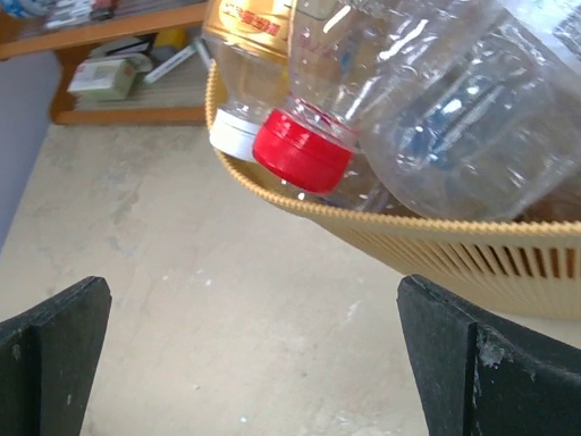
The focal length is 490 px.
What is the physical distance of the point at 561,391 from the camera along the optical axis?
2.83 inches

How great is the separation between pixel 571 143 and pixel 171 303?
521mm

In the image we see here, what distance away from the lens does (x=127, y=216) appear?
701mm

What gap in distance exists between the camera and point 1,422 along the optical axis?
0.271 ft

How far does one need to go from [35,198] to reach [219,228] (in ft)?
1.397

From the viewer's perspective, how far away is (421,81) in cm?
17.1

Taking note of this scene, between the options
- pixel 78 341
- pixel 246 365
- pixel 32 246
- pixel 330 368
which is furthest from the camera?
pixel 32 246

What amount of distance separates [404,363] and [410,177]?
1.040 feet

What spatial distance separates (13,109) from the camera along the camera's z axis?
2.822ft

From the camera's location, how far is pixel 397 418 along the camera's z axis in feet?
1.435

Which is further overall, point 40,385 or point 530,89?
point 530,89

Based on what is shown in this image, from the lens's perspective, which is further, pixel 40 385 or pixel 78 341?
pixel 78 341

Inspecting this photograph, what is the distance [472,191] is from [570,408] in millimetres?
110

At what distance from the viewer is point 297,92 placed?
6.61 inches

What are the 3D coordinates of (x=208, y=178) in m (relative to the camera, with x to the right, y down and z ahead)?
(-0.110, -0.052, 0.648)

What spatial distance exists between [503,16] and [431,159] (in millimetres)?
48

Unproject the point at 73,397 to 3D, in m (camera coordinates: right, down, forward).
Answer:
(-0.053, 0.044, 0.115)

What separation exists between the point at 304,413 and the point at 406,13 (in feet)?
1.334

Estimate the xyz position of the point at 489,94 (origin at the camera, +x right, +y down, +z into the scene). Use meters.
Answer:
(0.062, -0.038, 0.158)

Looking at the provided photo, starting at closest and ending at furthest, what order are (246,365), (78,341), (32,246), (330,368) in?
(78,341) → (330,368) → (246,365) → (32,246)

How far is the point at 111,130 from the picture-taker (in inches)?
31.19

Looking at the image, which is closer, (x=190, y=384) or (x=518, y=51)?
(x=518, y=51)

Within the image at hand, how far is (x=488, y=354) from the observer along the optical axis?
0.094 m
